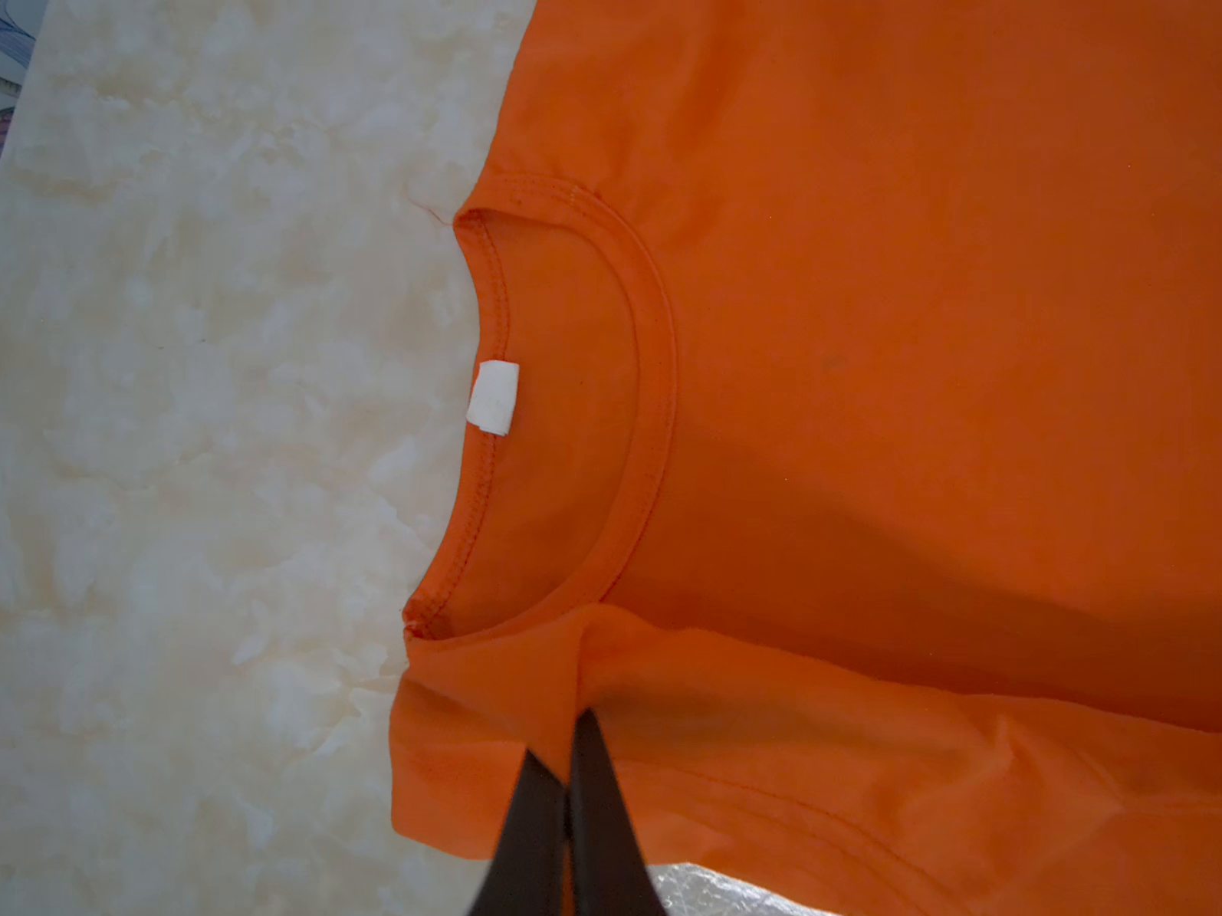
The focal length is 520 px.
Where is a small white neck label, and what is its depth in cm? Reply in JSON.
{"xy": [495, 388], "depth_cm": 19.2}
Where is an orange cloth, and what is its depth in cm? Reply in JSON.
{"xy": [884, 512], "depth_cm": 16.4}
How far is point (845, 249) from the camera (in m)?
0.172
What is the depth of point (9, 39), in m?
0.292
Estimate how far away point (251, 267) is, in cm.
23.1
